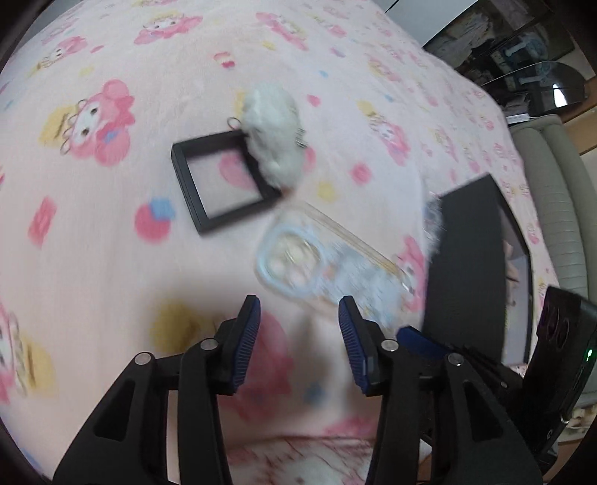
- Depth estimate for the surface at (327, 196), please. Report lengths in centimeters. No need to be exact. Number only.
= 20
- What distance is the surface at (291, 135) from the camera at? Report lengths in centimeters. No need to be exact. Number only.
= 15
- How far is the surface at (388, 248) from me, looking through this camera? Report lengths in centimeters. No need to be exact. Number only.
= 22
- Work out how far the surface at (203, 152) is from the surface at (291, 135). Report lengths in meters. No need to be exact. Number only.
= 0.07
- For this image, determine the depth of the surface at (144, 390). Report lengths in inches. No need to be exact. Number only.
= 2
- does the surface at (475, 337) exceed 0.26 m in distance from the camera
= Nope
